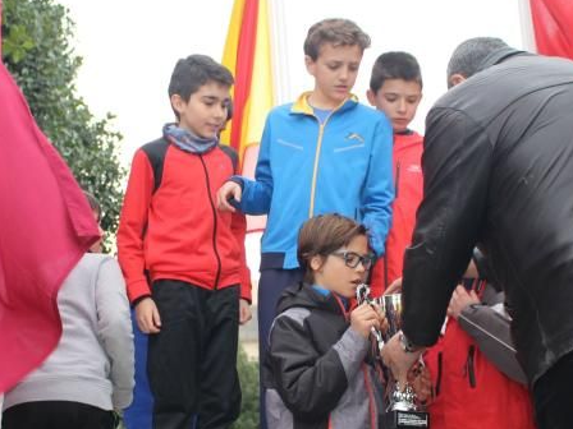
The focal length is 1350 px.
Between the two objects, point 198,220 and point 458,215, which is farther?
point 198,220

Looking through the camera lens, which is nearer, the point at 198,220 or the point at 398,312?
the point at 398,312

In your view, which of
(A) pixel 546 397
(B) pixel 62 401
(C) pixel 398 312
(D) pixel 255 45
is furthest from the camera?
(D) pixel 255 45

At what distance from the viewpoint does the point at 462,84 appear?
3872 mm

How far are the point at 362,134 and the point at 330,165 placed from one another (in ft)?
0.66

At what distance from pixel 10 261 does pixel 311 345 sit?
1713 millimetres

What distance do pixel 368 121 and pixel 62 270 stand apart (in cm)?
145

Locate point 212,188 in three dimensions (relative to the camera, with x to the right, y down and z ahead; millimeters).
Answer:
(-327, -116, 5997)

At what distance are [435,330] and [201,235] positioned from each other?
2107 mm

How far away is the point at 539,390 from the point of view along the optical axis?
3531mm

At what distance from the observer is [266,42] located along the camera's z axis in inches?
317

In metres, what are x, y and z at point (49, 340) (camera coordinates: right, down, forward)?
(-0.99, 0.52, 5.59)

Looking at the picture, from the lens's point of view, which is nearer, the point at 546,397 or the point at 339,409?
the point at 546,397

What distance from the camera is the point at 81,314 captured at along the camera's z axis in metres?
5.64

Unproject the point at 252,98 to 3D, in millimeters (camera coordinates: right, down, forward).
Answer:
(-198, -674, 7883)

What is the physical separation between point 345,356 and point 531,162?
1.15 meters

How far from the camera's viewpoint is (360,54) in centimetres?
594

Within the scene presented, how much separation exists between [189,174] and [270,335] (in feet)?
4.93

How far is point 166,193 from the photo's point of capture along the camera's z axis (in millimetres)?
5963

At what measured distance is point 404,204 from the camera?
5.99 m

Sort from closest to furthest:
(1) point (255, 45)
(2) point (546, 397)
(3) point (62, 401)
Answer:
(2) point (546, 397), (3) point (62, 401), (1) point (255, 45)

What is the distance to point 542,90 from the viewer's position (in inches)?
147

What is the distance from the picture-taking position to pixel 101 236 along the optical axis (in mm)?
6063
